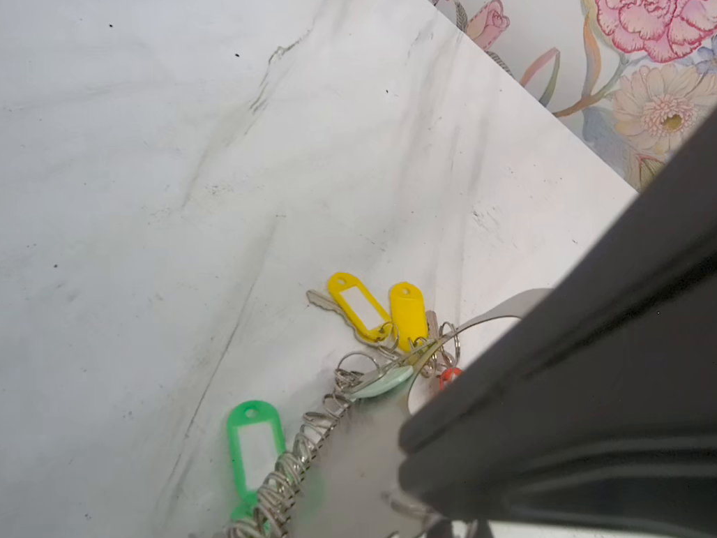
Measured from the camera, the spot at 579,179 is 48 cm away.
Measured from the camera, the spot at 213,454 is 22 cm away.
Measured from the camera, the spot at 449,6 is 68 cm away.
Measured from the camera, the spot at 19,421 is 21 cm away.
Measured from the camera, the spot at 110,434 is 21 cm away.
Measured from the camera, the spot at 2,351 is 22 cm away.
